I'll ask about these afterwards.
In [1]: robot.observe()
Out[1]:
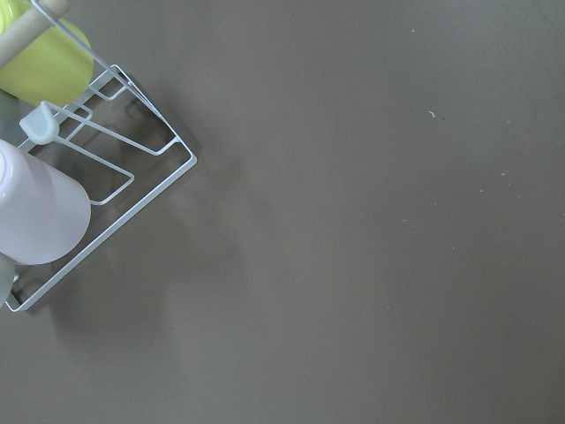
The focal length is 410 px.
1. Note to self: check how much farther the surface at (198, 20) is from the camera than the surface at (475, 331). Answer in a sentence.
The offset in depth of the surface at (198, 20) relative to the surface at (475, 331) is 6.4 centimeters.
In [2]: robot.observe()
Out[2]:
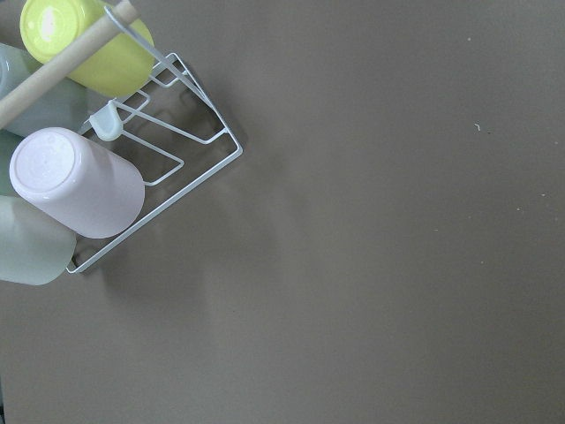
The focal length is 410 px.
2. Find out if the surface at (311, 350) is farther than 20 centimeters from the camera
Yes
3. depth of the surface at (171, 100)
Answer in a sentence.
The camera sees the surface at (171, 100) at a depth of 44.1 centimeters.
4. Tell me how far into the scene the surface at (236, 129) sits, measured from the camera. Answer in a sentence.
From the viewpoint of this photo, the surface at (236, 129) is 43.0 centimeters away.
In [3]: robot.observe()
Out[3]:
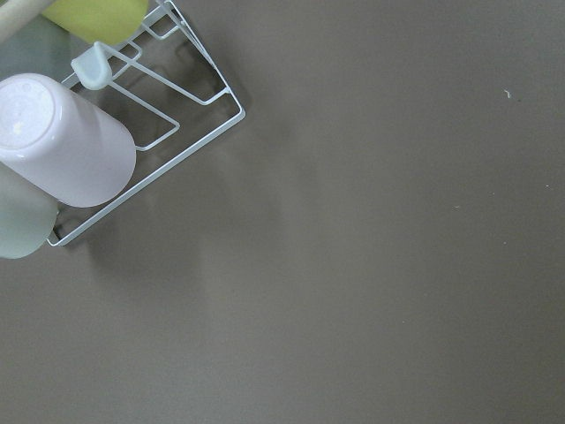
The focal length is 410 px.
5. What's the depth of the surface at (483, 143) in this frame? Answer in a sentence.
From the lens, the surface at (483, 143) is about 35.4 centimeters away.
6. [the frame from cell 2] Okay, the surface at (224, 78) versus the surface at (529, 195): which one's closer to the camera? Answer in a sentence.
Between the surface at (224, 78) and the surface at (529, 195), the one more in the foreground is the surface at (529, 195).
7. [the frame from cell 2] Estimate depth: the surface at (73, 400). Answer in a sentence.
Seen from the camera, the surface at (73, 400) lies at a depth of 43.9 centimeters.
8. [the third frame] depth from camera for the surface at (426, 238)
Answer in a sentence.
Along the camera's viewing axis, the surface at (426, 238) is 36.0 centimeters out.
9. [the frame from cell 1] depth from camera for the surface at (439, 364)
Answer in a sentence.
By my estimate, the surface at (439, 364) is 35.9 centimeters from the camera.
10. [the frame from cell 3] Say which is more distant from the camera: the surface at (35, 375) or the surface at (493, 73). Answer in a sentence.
Checking the surface at (35, 375) against the surface at (493, 73), the farther from the camera turns out to be the surface at (35, 375).
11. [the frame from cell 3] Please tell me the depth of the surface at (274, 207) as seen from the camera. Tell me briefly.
The surface at (274, 207) is at a depth of 37.9 centimeters.
